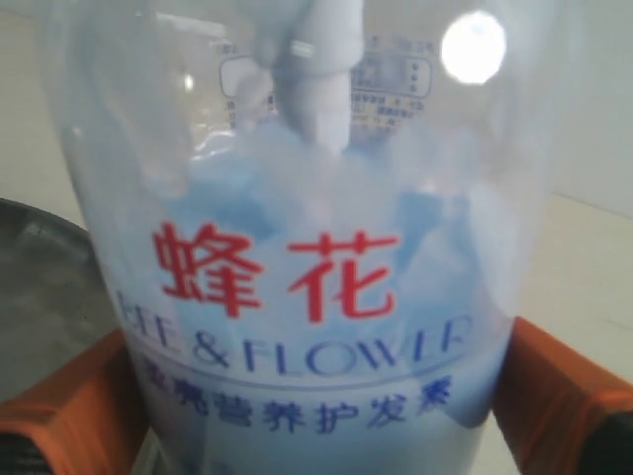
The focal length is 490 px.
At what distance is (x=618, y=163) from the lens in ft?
1.257

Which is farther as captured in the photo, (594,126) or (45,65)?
(45,65)

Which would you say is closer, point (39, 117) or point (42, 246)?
point (42, 246)

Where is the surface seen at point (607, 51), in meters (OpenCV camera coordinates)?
(0.204, -0.117, 0.343)

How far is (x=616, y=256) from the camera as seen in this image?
366 mm

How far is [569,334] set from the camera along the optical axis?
29.1cm

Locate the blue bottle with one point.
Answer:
(308,298)

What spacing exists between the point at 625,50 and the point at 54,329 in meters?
0.390

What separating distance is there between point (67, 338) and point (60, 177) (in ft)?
0.473

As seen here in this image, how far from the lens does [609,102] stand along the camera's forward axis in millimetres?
360

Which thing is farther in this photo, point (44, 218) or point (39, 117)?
point (39, 117)

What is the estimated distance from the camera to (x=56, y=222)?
10.41 inches

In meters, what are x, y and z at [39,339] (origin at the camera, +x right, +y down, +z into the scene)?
(-0.125, 0.055, 0.223)

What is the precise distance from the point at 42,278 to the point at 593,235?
15.01 inches

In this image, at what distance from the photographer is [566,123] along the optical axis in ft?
1.242

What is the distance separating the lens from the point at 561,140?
1.269 ft

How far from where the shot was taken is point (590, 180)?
1.313 feet

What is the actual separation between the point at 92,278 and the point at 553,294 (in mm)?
275
